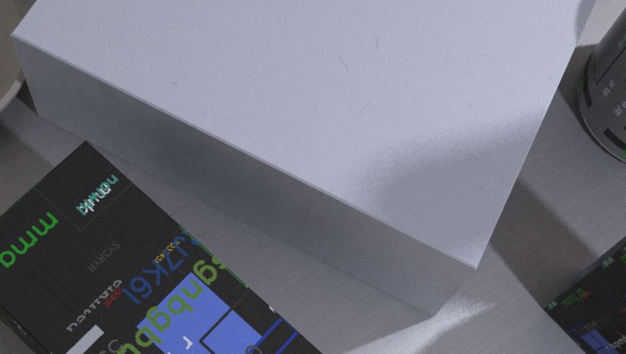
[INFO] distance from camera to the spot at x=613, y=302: 37.6 centimetres
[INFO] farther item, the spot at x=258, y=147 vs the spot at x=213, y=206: the spot at x=213, y=206
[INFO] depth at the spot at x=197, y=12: 38.2 centimetres
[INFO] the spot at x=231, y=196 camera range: 40.9 centimetres
